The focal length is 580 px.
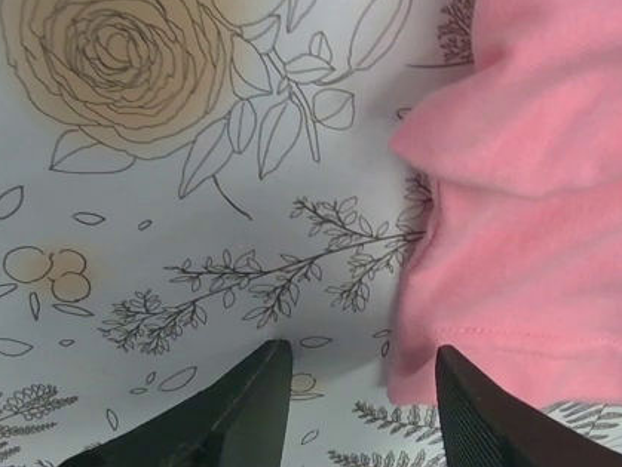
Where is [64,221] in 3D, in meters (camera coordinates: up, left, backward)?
(0.002, 0.051, -0.126)

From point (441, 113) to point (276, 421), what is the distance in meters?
0.076

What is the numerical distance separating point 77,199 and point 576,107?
0.099m

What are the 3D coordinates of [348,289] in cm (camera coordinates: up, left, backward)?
(-1.4, -0.9, -14.5)

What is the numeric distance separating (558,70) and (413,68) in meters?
0.034

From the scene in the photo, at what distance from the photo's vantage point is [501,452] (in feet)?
0.249

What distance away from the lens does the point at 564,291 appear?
0.143m

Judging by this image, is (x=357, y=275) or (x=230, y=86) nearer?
(x=230, y=86)

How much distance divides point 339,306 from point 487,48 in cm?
7.3

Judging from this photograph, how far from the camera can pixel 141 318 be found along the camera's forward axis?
0.139m

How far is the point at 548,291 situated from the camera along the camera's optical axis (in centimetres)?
14.3

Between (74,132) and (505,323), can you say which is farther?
(505,323)

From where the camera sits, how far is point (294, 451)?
0.168m

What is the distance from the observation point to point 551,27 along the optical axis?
90 mm

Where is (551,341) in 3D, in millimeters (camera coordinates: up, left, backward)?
(-30, -66, -154)

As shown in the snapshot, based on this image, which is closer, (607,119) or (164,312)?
(607,119)

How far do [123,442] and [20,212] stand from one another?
0.201ft

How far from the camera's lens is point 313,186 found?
13.0cm

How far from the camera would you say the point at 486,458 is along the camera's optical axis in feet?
0.271

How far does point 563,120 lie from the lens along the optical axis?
105 millimetres

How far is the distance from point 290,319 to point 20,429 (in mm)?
73
